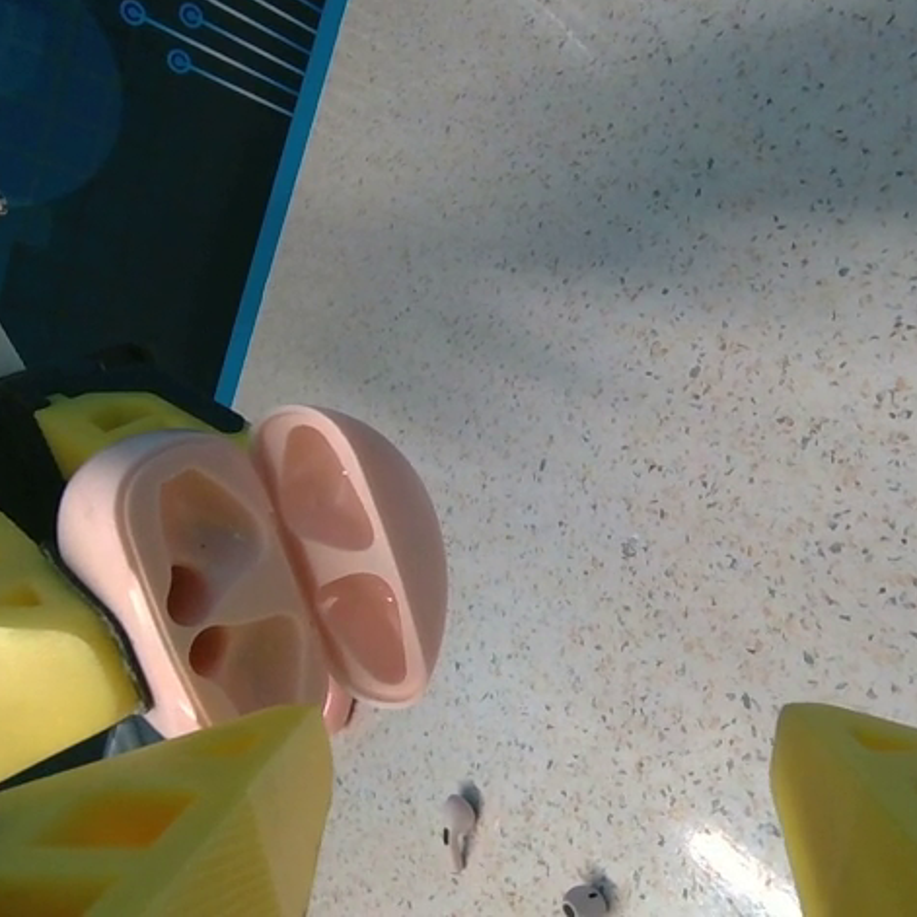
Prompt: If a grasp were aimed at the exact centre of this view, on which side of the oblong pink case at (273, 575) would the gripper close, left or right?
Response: right

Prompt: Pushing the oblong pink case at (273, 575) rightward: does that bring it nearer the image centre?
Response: yes

